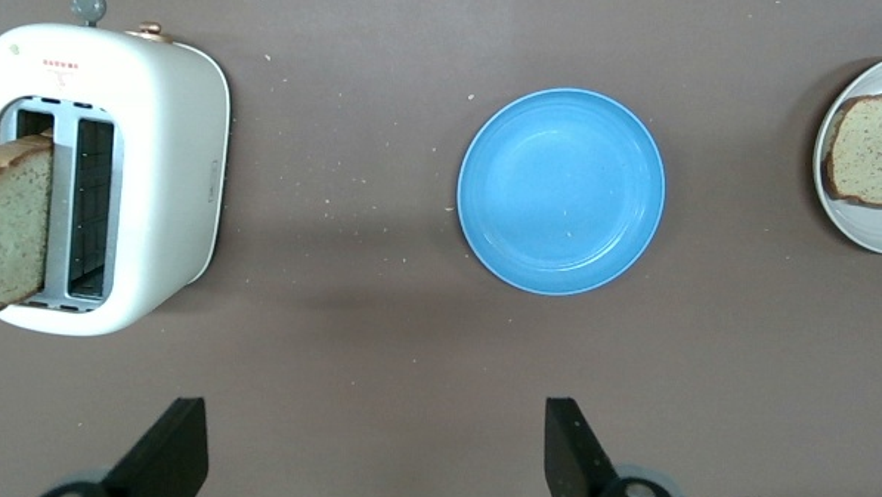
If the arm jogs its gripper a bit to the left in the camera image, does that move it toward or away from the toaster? toward
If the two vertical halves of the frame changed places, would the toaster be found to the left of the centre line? no
